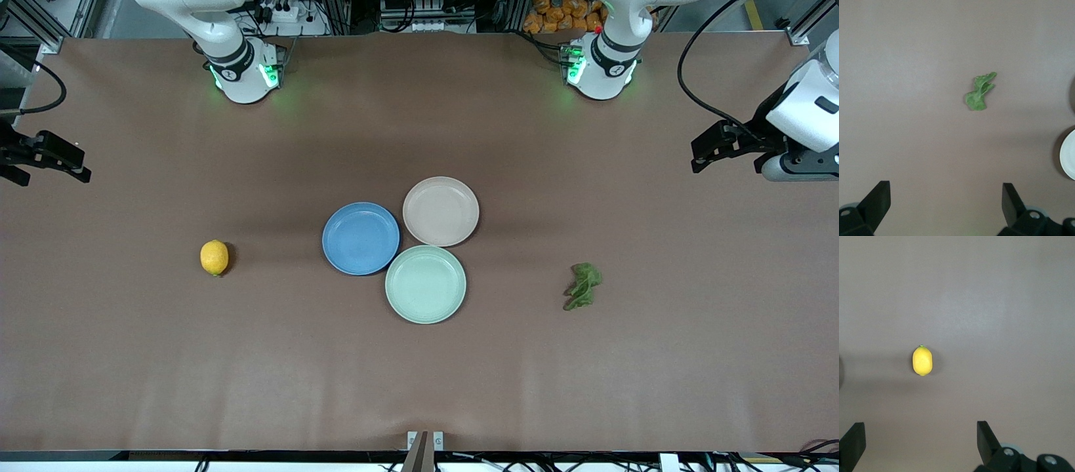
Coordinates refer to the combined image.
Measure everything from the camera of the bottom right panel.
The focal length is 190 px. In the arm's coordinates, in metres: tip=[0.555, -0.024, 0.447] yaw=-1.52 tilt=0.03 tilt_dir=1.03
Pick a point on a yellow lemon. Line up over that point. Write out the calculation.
Yellow lemon: at (922, 360)
Spot straight below the gripper: (932, 361)
Error right in the picture: about -0.028 m
Error up in the picture: about 0.003 m
Picture right, in the arm's axes = (cos(yaw), sin(yaw)) = (cos(-1.52), sin(-1.52)) = (0.051, -0.999)
Picture up, in the arm's axes = (-sin(yaw), cos(yaw)) = (0.999, 0.051)
Move = error right * picture right + error up * picture up = -0.028 * (0.051, -0.999) + 0.003 * (0.999, 0.051) = (0.002, 0.028) m
Target = tip + move = (0.555, -0.024) + (0.002, 0.028) = (0.557, 0.004) m
Length of the move = sqrt(0.002^2 + 0.028^2) = 0.028 m
Already lined up (within 0.02 m)? 0.028 >= 0.02, so no
